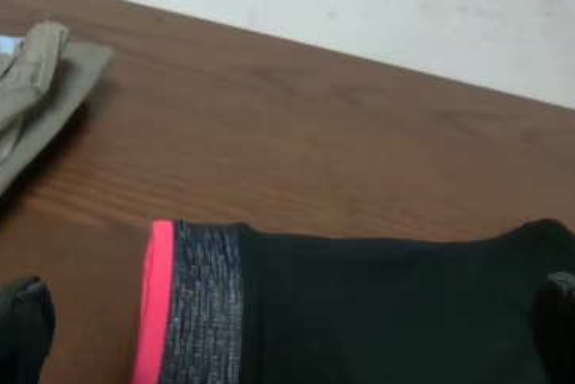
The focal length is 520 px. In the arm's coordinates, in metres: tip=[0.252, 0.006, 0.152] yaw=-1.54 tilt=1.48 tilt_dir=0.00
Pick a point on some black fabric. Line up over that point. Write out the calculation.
Black fabric: pixel (389, 320)
Spot straight below the gripper: below the picture
Error right in the picture ≈ 0.095 m
Error up in the picture ≈ 0.127 m
Picture right, in the arm's axes = (cos(yaw), sin(yaw)) = (cos(-1.54), sin(-1.54)) = (0.031, -1.000)
Picture up, in the arm's axes = (-sin(yaw), cos(yaw)) = (1.000, 0.031)
Move = error right · picture right + error up · picture up = 0.095 · (0.031, -1.000) + 0.127 · (1.000, 0.031) = (0.130, -0.091) m
Target = tip + move = (0.252, 0.006) + (0.130, -0.091) = (0.382, -0.085) m
Length of the move = √(0.130² + (-0.091)²) = 0.159 m
Lined up to begin with (within 0.02 m)? 0.159 ≥ 0.02, so no
